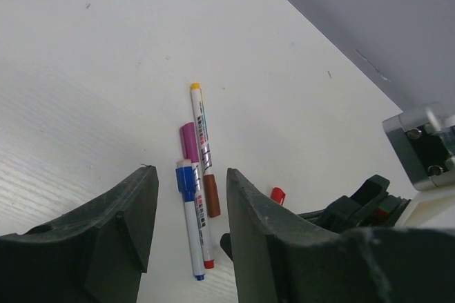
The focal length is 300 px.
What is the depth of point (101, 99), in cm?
27.0
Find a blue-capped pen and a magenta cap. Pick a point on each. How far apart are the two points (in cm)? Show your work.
Blue-capped pen: at (184, 177), depth ≈ 28.4 cm
Magenta cap: at (186, 130), depth ≈ 30.1 cm
Offset across the image ≈ 4.4 cm
Depth offset = 30.1 − 28.4 = 1.7 cm
Straight-line distance = √(offset across the image² + depth offset²) = √(4.4² + 1.7²) = 4.7 cm
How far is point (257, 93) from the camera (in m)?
0.379
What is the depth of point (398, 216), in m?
0.163
